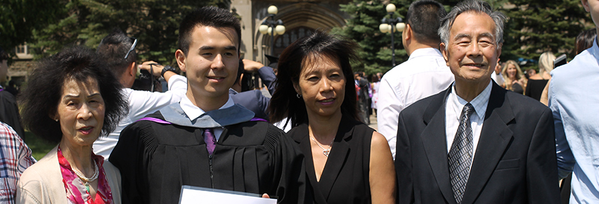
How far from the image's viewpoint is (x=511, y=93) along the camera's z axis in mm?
2449

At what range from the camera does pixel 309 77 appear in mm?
2803

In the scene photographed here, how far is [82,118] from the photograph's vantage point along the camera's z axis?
7.38ft

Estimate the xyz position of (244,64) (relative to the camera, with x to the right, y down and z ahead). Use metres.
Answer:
(-0.55, -0.38, 4.64)

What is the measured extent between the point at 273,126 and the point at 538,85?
19.0 ft

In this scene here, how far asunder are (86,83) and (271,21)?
1534cm

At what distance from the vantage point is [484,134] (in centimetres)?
235

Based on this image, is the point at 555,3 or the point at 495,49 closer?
the point at 495,49

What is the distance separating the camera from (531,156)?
2.23 m

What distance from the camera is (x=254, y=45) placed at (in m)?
26.7

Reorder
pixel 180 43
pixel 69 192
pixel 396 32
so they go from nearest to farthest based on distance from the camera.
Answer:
pixel 69 192 < pixel 180 43 < pixel 396 32

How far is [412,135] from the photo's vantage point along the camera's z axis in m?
2.54

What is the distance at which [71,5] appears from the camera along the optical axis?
23.2 metres

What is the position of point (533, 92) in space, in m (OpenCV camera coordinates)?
(3.54, -0.14, 7.00)

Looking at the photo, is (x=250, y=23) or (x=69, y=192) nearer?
(x=69, y=192)

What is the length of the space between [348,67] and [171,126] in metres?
1.15

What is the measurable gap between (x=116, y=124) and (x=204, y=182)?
2.24 feet

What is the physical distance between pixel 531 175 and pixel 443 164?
404 mm

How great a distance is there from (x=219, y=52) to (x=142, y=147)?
0.63 metres

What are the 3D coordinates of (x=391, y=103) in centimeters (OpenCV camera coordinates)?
(67, 1, 341)

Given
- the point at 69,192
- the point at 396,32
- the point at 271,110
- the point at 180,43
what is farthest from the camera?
the point at 396,32

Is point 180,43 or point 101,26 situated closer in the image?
point 180,43

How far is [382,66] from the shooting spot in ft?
73.0
